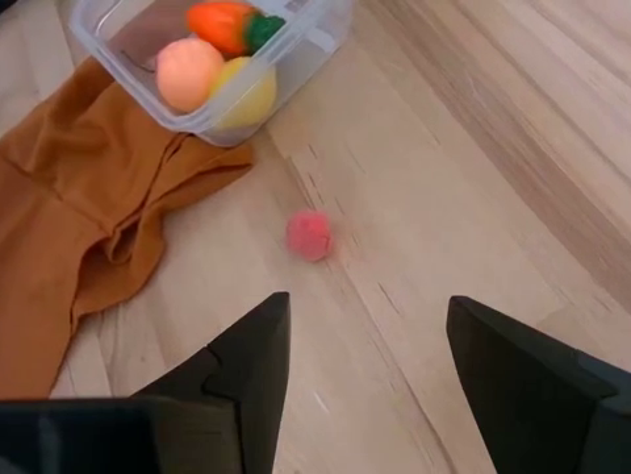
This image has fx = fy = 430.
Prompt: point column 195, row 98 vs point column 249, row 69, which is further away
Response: Point column 195, row 98 lies farther out.

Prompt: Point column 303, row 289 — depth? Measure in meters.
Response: Around 0.273 metres.

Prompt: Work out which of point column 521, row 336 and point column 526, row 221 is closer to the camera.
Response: Closer: point column 521, row 336

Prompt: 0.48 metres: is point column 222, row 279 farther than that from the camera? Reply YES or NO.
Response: NO

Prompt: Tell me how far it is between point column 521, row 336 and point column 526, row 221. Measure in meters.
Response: Around 0.184 metres.

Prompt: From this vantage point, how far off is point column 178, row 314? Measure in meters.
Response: About 0.297 metres.

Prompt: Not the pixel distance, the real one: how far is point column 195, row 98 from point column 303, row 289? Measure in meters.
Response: 0.157 metres or so.

